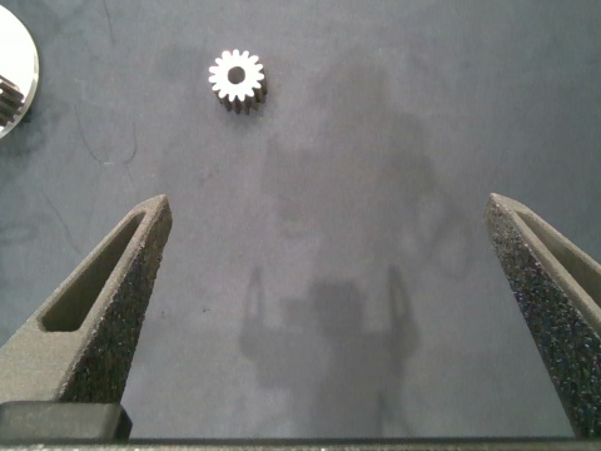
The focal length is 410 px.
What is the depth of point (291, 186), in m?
0.321
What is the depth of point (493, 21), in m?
0.327
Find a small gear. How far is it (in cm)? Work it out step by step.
Position in the image: (238, 79)
Edges: (224, 51), (252, 107)
Apparent size = sqrt((252 - 224)**2 + (107 - 51)**2) = 63 px
Physical size ~ 4.6 cm
Distance = focal length * physical size / apparent size = 410 * 4.6 / 63 = 29.9 cm
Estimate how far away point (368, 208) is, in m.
0.316
